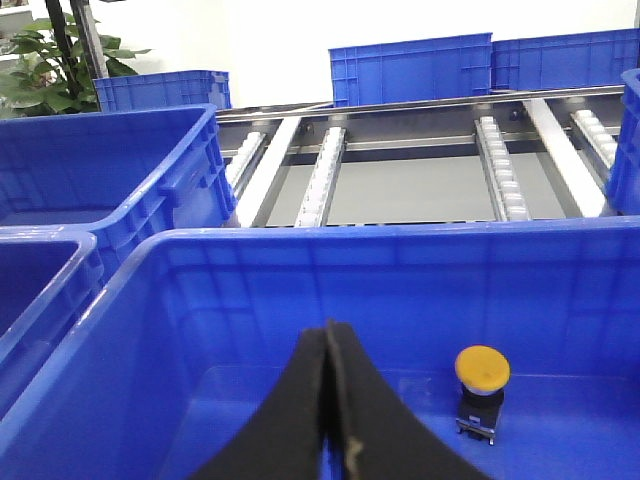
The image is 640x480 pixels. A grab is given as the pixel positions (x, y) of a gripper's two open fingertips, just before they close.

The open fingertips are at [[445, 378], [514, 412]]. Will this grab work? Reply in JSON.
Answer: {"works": true}

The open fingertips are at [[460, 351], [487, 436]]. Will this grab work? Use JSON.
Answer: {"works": false, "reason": "blocked"}

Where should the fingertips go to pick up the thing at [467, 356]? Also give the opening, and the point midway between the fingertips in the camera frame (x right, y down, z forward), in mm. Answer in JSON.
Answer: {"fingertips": [[440, 382], [522, 397]], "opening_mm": 60, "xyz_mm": [127, 126, 386]}

